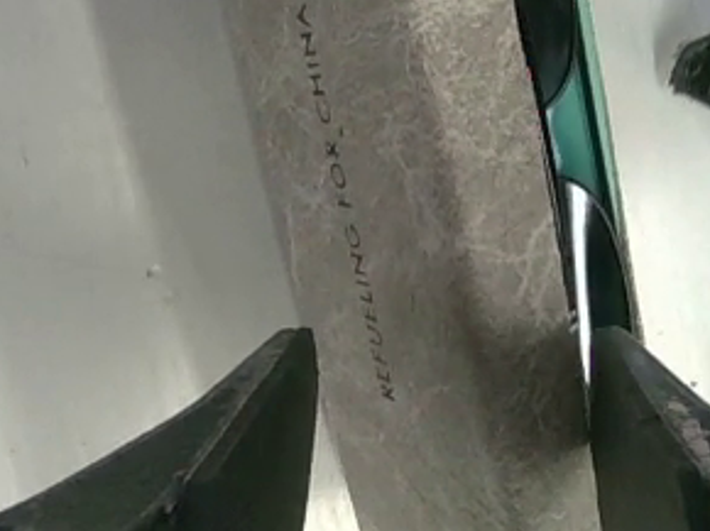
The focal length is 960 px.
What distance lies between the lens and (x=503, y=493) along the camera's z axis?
0.135 m

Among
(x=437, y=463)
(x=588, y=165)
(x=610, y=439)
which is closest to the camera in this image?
(x=610, y=439)

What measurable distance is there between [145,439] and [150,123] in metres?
0.102

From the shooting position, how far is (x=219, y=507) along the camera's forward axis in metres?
0.089

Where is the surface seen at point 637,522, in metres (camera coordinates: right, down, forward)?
(0.030, 0.028, 0.101)

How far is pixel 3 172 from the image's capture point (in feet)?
0.597

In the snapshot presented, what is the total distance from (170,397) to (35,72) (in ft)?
0.225

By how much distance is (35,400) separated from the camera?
19.0 centimetres

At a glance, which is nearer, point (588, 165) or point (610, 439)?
point (610, 439)

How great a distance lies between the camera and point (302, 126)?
161 millimetres

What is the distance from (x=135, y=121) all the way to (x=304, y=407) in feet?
0.267

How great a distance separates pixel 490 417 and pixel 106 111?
0.326 ft

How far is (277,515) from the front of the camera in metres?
0.113

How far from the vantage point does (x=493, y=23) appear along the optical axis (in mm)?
123

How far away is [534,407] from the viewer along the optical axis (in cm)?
13.4

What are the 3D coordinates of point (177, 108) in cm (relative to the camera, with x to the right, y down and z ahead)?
(-3.5, -3.1, 19.3)

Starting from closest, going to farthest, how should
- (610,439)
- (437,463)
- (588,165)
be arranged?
(610,439)
(437,463)
(588,165)

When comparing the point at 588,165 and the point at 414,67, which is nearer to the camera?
the point at 414,67

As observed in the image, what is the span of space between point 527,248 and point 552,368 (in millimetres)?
18

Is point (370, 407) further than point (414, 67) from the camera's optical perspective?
Yes

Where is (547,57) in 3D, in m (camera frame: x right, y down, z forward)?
(0.042, -0.045, 0.202)

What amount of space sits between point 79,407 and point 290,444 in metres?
0.086

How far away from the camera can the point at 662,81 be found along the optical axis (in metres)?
0.243
